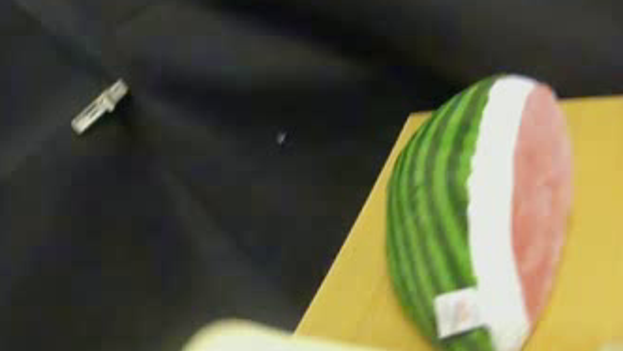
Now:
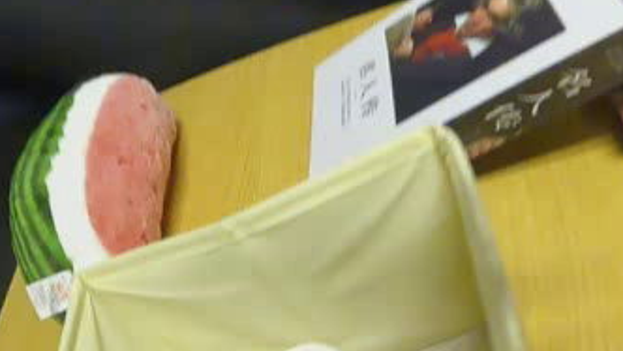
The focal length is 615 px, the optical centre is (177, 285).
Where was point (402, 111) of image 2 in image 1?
out of view
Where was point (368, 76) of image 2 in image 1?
out of view
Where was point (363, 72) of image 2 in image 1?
out of view
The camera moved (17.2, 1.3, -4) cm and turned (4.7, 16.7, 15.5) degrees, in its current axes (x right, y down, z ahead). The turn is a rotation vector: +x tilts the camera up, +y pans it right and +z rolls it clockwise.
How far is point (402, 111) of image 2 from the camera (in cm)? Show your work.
Same point in image 1: out of view, so can't triangulate
Depth by eye ≈ 38.3 cm
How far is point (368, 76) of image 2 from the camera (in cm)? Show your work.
Same point in image 1: out of view, so can't triangulate
Depth by eye ≈ 44.1 cm
